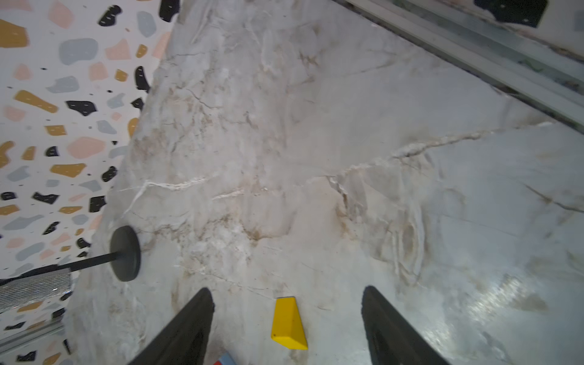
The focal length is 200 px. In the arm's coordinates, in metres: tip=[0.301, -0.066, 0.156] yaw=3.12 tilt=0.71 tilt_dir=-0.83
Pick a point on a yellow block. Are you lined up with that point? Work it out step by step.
Yellow block: at (289, 324)
Spot straight below the gripper: (354, 233)
Error right in the image ≈ -0.070 m
Error up in the image ≈ -0.103 m
Image right, in the arm's axes = (cos(yaw), sin(yaw)) = (cos(3.12), sin(3.12)) = (-1.000, 0.022)
Image up, in the arm's axes = (-sin(yaw), cos(yaw)) = (-0.022, -1.000)
Move = error right * image right + error up * image up = -0.070 * (-1.000, 0.022) + (-0.103) * (-0.022, -1.000) = (0.072, 0.101) m
Target = tip + move = (0.301, -0.066) + (0.072, 0.101) = (0.373, 0.035) m
Length of the move = sqrt(0.072^2 + 0.101^2) = 0.124 m
Lined up (within 0.02 m)? 0.124 >= 0.02, so no
